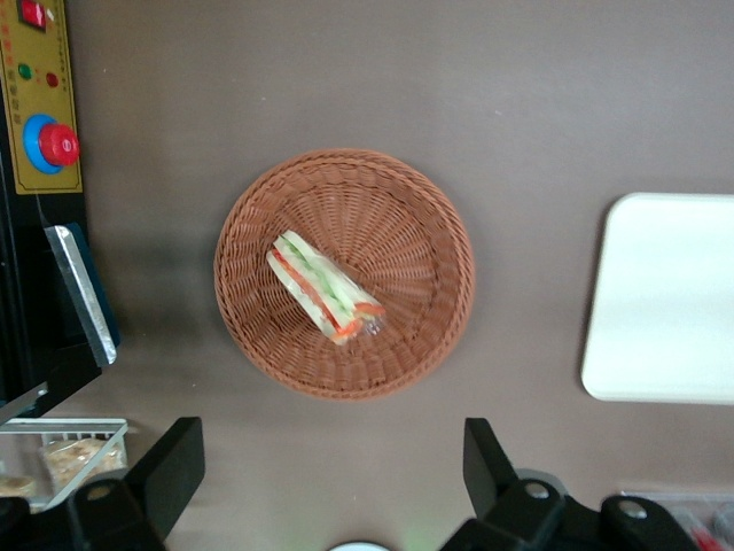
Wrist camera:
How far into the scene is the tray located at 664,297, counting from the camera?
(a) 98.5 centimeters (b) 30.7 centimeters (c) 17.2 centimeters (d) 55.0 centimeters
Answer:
d
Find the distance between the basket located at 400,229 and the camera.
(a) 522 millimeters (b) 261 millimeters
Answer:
a
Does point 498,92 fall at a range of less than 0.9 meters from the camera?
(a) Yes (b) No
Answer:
a
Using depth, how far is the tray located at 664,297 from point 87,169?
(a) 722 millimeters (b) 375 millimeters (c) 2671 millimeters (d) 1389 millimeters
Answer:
a
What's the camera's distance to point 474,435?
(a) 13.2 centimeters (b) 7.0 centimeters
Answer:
a
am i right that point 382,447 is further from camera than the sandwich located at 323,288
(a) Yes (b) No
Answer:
a
